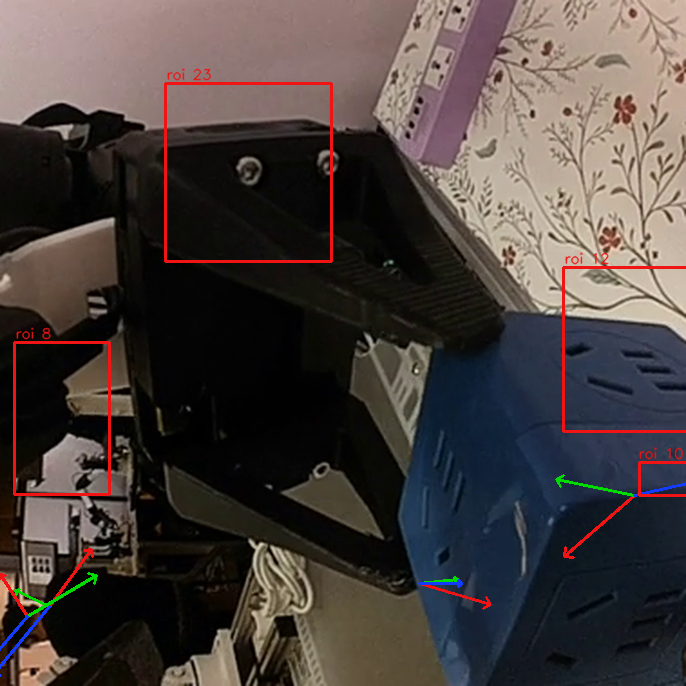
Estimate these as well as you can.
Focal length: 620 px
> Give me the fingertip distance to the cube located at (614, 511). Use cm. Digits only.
4.3
